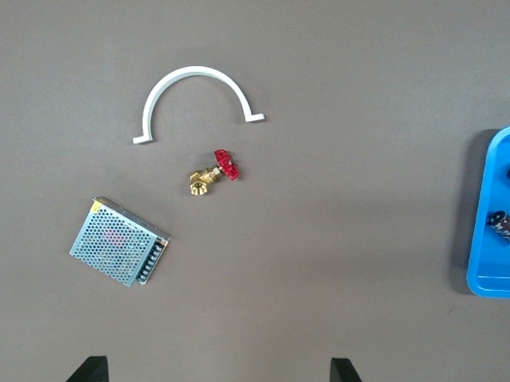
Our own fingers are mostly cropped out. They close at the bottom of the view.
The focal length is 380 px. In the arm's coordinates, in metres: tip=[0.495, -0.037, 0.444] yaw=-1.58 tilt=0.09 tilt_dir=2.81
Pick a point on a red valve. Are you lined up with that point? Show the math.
Red valve: at (230, 169)
Where the gripper would land: (244, 225)
Error right in the picture: about -0.018 m
Error up in the picture: about 0.091 m
Picture right, in the arm's axes = (cos(yaw), sin(yaw)) = (cos(-1.58), sin(-1.58)) = (-0.009, -1.000)
Picture up, in the arm's axes = (-sin(yaw), cos(yaw)) = (1.000, -0.009)
Move = error right * picture right + error up * picture up = -0.018 * (-0.009, -1.000) + 0.091 * (1.000, -0.009) = (0.091, 0.017) m
New position = tip + move = (0.495, -0.037) + (0.091, 0.017) = (0.586, -0.020) m
Length of the move = sqrt(0.091^2 + 0.017^2) = 0.093 m
Lined up (within 0.02 m)? 0.093 >= 0.02, so no
